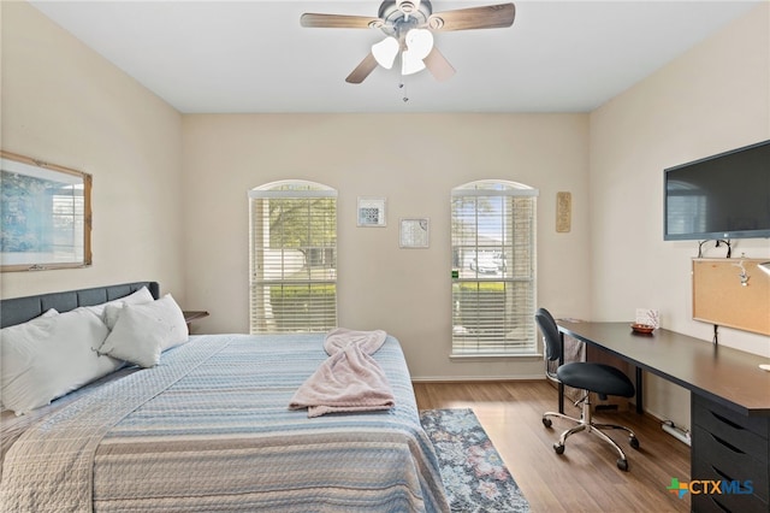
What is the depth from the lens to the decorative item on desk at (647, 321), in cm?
283.8
